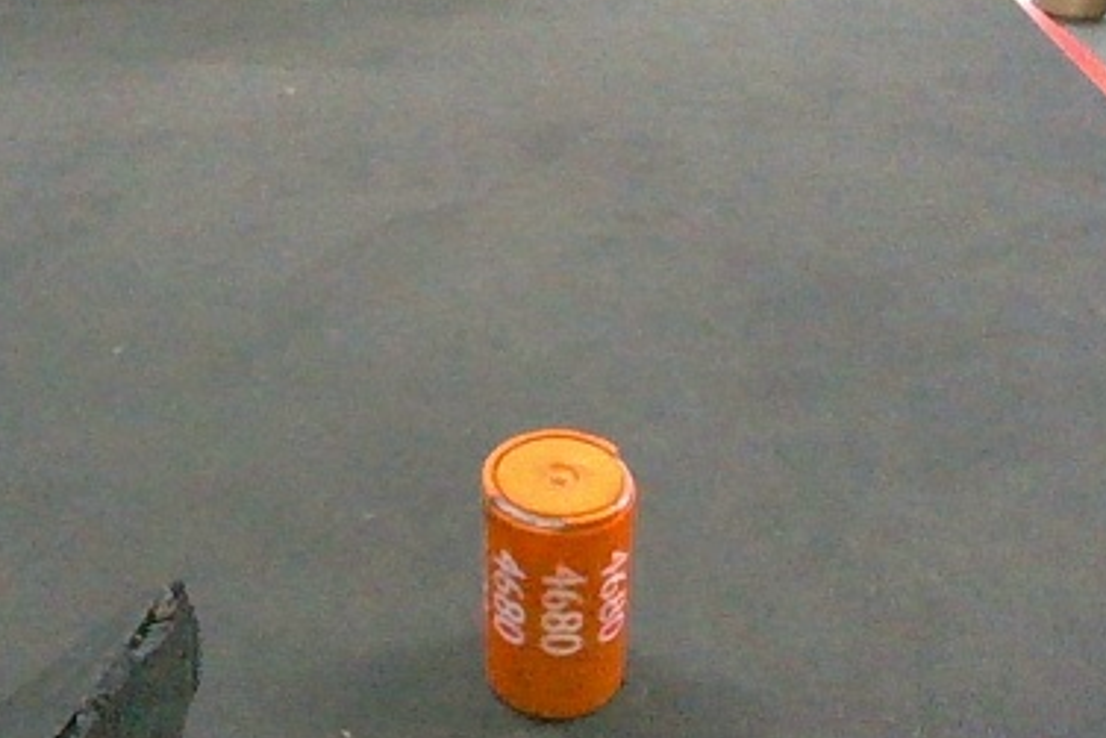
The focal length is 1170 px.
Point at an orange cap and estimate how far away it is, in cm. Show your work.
Pixel: (560, 574)
Edges: (558, 430), (558, 718)
Size in the image = 718 - 430 = 288 px
Physical size ≈ 9.0 cm
Distance = focal length · physical size / size in the image = 1170 · 9.0 / 288 = 36.6 cm
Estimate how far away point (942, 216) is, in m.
0.734
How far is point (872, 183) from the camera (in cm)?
77.7
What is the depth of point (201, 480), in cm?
47.2
